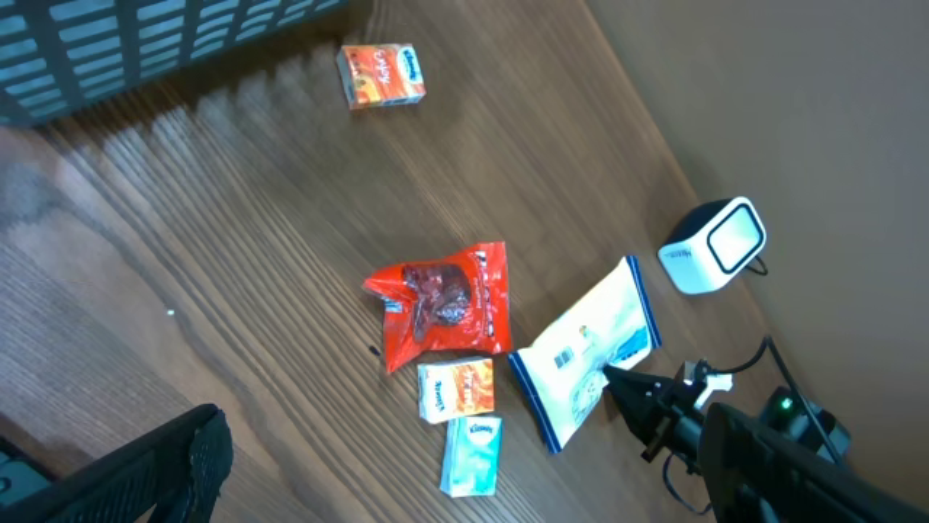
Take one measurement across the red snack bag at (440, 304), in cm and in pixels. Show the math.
Real size: about 8.3 cm
Opposite edges: (434, 262), (448, 348)
Apparent size = sqrt((448 - 434)^2 + (348 - 262)^2) = 87 px
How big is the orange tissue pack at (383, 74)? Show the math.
Real size: about 7.5 cm
Opposite edges: (341, 78), (419, 71)
Apparent size = sqrt((419 - 341)^2 + (78 - 71)^2) = 78 px
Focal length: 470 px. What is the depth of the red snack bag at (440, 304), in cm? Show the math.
Distance = focal length * real size / apparent size = 470 * 8.3 / 87 = 44.8 cm
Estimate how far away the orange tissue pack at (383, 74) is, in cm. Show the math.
Distance = focal length * real size / apparent size = 470 * 7.5 / 78 = 45.2 cm
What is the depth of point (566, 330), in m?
0.536
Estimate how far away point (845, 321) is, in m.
0.713
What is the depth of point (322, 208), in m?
0.424
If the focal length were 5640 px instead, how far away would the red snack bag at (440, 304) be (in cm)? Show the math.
Distance = focal length * real size / apparent size = 5640 * 8.3 / 87 = 538.1 cm
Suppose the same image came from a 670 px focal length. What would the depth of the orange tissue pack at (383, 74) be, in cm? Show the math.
Distance = focal length * real size / apparent size = 670 * 7.5 / 78 = 64.4 cm
